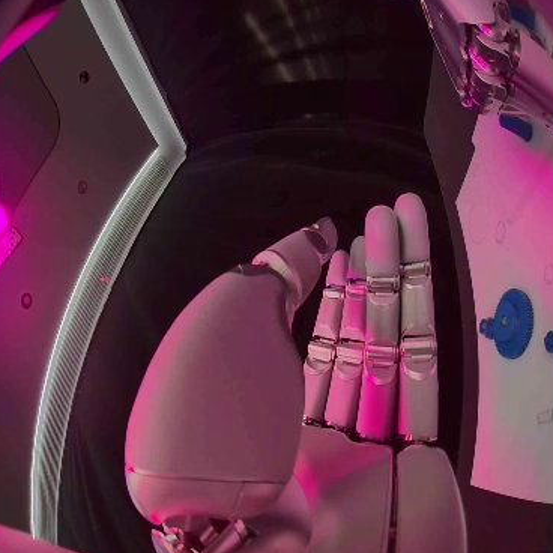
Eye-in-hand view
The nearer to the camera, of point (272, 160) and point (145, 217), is point (272, 160).
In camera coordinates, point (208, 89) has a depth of 1198 mm.
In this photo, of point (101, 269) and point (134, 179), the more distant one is point (134, 179).
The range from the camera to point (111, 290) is 1147 mm.
